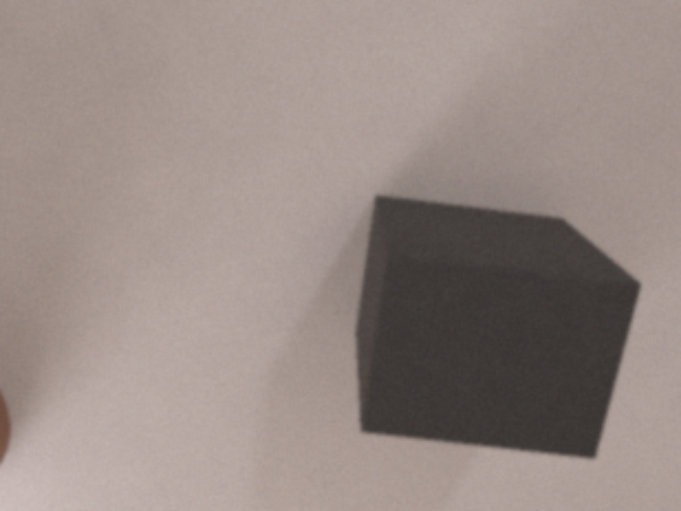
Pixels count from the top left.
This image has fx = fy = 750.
(1) Order the block at x=488, y=329 and the spot at x=607, y=479 by distance to the camera: which is closest?
Solution: block at x=488, y=329
(2) Depth reading at the spot at x=545, y=501, in centimetres? Leave out the unit.
Solution: 34
(3) Can you tell how far the spot at x=349, y=503 is from the camera, in centimetres? Leave out the unit.
Solution: 34
(4) Is it the spot at x=84, y=25 or the spot at x=168, y=397 that's farther from the camera?
Solution: spot at x=168, y=397
(5) In this picture, how far from the camera is the spot at x=283, y=287, in centimetres? Leave out the unit.
Solution: 31
(6) Estimate the camera's range to the spot at x=459, y=31. Use centimetres. Leave out the unit.
Solution: 28
